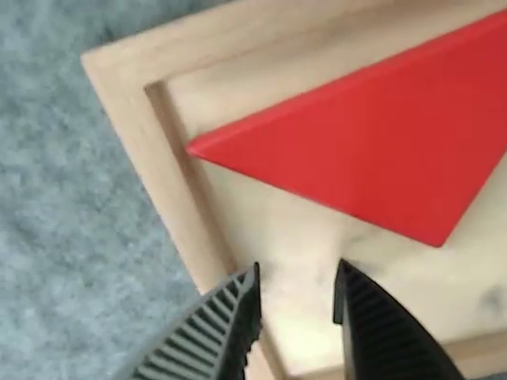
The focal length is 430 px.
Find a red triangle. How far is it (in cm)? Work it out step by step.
Location: (396, 142)
Edge pixels: (390, 58), (457, 221)
Span in the image = √((457 - 390)² + (221 - 58)²) = 176 px
Real span ≈ 4.6 cm
Depth = focal length × real span / span in the image = 430 × 4.6 / 176 = 11.2 cm
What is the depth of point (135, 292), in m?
0.122
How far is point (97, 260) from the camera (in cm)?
11.7
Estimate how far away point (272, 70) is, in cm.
9.7
